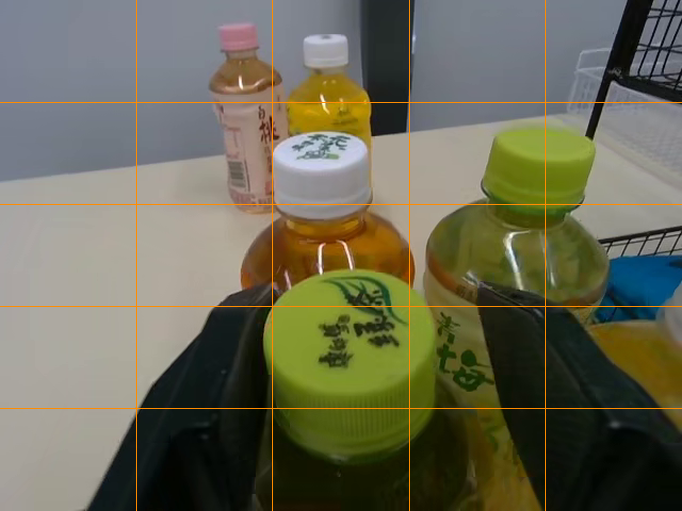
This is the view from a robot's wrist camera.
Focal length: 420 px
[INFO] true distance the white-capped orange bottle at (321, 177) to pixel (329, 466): 3 inches
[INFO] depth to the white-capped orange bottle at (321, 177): 5 inches
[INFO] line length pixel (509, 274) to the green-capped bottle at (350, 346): 3 inches
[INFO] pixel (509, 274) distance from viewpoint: 5 inches
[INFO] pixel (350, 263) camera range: 5 inches
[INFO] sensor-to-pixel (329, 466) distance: 3 inches
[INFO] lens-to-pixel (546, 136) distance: 5 inches
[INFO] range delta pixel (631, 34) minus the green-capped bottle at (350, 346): 4 inches
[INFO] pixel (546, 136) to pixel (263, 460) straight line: 5 inches
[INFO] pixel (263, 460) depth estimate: 3 inches
